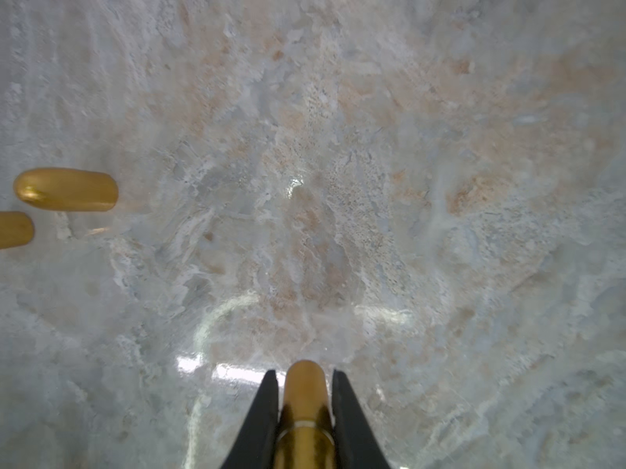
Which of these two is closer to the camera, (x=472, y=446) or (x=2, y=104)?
(x=2, y=104)

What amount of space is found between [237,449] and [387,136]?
13.4 centimetres

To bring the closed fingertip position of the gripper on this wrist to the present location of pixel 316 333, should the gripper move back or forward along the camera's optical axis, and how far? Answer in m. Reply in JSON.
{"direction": "forward", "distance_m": 0.052}

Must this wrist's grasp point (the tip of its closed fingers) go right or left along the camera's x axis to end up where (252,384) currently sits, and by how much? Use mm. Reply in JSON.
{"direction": "left", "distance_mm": 34}

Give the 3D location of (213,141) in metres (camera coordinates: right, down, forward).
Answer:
(-0.052, -0.045, 0.136)

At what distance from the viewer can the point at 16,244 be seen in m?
0.134

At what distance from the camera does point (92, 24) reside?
0.422ft

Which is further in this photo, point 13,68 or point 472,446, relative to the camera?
point 472,446

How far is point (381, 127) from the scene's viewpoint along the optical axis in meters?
0.137

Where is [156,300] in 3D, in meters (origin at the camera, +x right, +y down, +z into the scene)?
(-0.087, 0.034, 0.144)

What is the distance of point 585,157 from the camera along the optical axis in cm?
14.0

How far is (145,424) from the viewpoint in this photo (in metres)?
0.151

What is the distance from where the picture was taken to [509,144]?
0.139m

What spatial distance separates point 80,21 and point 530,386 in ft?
0.992

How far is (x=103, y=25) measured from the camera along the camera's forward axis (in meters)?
0.129

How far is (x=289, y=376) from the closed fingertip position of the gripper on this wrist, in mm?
14

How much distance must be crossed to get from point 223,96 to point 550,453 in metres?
0.265

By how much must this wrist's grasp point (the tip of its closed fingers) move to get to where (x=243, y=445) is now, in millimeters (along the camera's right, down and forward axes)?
(-16, -4, -33)

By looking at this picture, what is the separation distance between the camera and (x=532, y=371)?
0.499 ft

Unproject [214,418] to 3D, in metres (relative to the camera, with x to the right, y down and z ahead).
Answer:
(-0.057, 0.100, 0.152)

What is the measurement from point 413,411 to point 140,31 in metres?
0.240

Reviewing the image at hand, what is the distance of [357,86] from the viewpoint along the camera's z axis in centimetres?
13.4

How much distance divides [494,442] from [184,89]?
0.253m

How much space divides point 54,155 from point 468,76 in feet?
0.711
